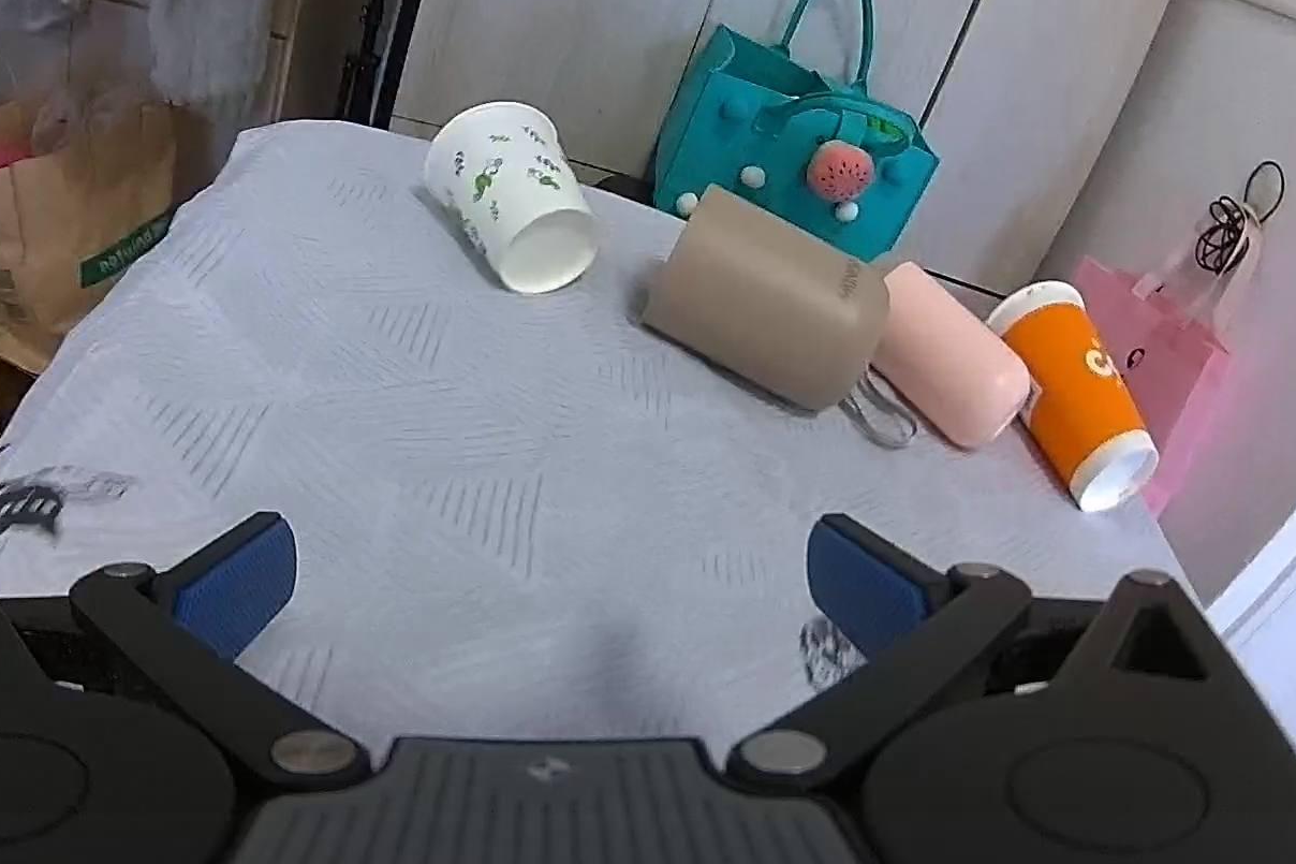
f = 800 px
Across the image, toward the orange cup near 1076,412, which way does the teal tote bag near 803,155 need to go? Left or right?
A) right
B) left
A
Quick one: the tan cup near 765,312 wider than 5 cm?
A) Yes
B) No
A
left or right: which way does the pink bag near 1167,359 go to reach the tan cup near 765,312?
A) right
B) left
B
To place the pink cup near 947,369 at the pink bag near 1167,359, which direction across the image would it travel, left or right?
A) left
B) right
B
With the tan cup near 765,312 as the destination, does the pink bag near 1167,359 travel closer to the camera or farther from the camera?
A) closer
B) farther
A
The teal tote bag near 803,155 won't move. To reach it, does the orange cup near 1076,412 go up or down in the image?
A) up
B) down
A
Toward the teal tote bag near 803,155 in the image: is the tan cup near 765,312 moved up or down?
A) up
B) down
A
